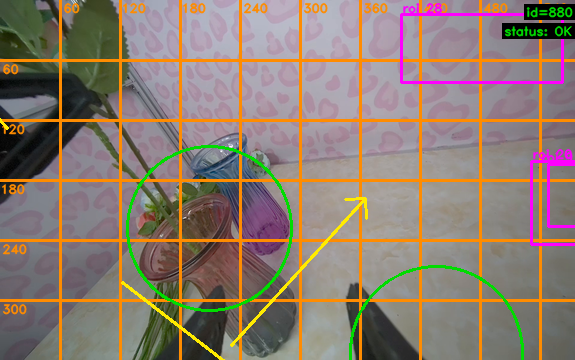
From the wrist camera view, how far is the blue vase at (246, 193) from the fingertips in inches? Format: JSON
{"answer_in": 10.6}
